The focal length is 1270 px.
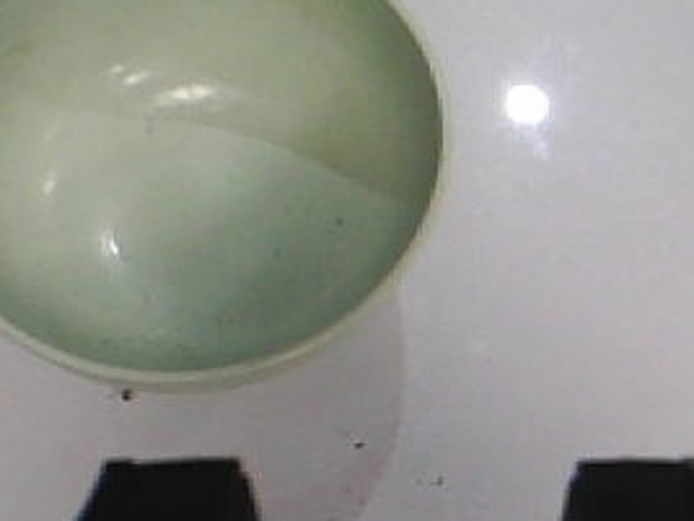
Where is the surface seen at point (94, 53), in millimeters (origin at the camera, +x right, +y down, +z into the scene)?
(-70, -57, 353)

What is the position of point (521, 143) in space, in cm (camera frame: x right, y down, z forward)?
(5.3, -3.5, 38.5)

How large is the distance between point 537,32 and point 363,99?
8.3cm

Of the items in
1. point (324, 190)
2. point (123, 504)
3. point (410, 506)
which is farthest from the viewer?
point (324, 190)

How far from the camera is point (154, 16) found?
1.163 feet

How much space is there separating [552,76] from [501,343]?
9.1 cm

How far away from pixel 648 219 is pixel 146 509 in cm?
29.2

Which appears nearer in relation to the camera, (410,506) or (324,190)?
(410,506)

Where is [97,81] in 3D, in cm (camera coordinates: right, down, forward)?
(-7.0, -5.0, 35.7)

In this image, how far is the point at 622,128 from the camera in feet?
1.27

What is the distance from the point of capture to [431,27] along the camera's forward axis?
40.3 centimetres

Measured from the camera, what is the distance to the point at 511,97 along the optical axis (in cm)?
39.2

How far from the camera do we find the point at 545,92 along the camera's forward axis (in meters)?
0.39

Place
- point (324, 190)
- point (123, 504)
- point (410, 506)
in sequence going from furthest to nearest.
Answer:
point (324, 190)
point (410, 506)
point (123, 504)

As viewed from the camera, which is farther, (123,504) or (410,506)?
(410,506)

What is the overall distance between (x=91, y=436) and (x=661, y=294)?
0.16 metres

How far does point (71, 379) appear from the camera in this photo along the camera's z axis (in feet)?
1.16

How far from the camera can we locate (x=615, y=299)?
36.4cm

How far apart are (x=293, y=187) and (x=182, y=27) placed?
0.06 metres

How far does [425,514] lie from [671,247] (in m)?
0.11

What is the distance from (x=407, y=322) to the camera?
14.17 inches

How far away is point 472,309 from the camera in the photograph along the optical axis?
36.2 centimetres
